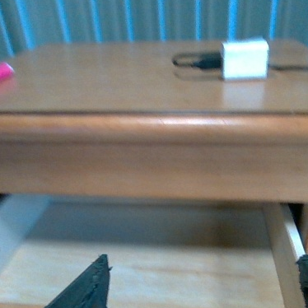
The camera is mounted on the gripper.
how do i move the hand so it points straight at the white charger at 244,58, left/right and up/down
right: 69 mm, up: 17 mm
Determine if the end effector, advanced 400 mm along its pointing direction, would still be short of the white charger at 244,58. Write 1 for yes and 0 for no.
0
